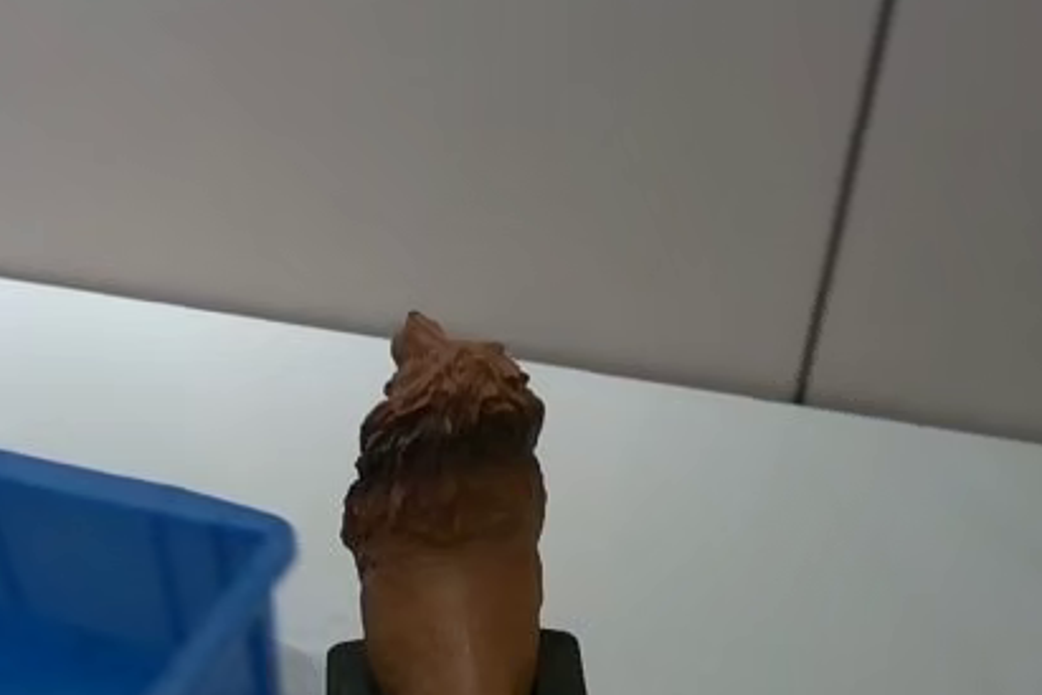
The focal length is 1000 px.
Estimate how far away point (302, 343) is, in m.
0.569
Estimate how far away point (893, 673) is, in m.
0.366
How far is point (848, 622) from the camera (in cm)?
38.7
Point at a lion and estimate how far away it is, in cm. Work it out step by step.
Location: (447, 569)
Endpoints: (361, 593), (541, 598)
Size in pixels = √((541 − 361)² + (598 − 593)²) = 180 px
Real size ≈ 2.9 cm
Depth = focal length × real size ÷ size in pixels = 1000 × 2.9 ÷ 180 = 16.1 cm
